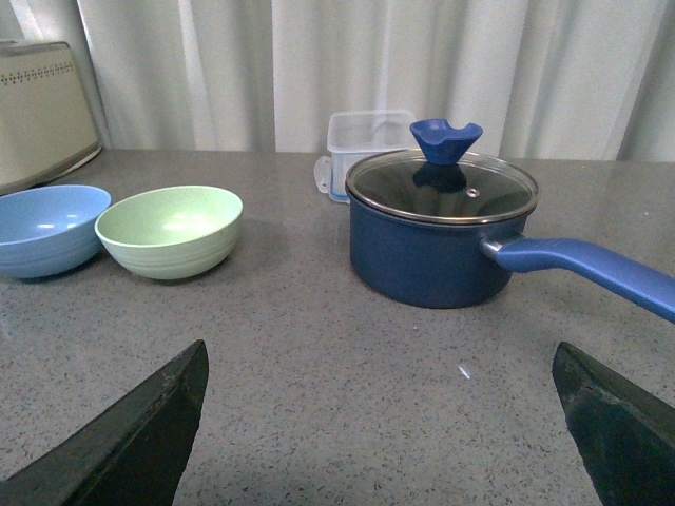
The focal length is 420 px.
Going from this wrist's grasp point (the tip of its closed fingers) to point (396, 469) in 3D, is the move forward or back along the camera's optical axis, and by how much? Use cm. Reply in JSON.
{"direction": "forward", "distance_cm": 13.7}

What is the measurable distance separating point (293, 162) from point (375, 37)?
0.234 metres

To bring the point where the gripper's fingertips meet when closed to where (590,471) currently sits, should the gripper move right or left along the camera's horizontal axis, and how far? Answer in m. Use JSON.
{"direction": "right", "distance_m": 0.045}

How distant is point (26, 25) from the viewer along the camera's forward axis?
0.673m

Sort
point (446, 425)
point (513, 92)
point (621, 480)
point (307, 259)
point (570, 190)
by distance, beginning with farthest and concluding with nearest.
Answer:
point (513, 92) > point (570, 190) > point (307, 259) > point (446, 425) > point (621, 480)

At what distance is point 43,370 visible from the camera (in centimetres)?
30.5

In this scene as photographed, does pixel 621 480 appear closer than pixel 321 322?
Yes

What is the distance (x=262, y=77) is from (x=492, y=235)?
0.546m

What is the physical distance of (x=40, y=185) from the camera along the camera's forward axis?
619mm

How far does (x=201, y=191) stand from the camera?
458 mm

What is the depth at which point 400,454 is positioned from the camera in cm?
24.5

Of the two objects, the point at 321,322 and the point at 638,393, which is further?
the point at 321,322

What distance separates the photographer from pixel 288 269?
41.8cm

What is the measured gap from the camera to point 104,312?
361 millimetres

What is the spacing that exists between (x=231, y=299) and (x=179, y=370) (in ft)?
0.976

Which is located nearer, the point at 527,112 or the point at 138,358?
the point at 138,358

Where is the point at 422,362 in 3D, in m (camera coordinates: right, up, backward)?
(0.062, -0.077, -0.309)

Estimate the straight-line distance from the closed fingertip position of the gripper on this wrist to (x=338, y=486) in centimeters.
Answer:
16.5

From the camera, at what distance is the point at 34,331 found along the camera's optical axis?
1.118ft

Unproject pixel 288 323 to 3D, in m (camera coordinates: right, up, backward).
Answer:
(-0.041, -0.054, -0.348)

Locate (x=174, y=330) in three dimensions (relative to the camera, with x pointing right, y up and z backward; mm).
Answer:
(-133, -59, -341)

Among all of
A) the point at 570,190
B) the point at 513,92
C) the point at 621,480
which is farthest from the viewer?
the point at 513,92

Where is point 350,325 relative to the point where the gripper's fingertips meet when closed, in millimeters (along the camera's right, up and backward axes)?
(3, -33, -245)

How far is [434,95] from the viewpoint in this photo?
0.699m

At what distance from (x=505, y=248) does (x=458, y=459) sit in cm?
15.0

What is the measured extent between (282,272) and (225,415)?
171 millimetres

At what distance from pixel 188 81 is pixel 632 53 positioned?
70.4 cm
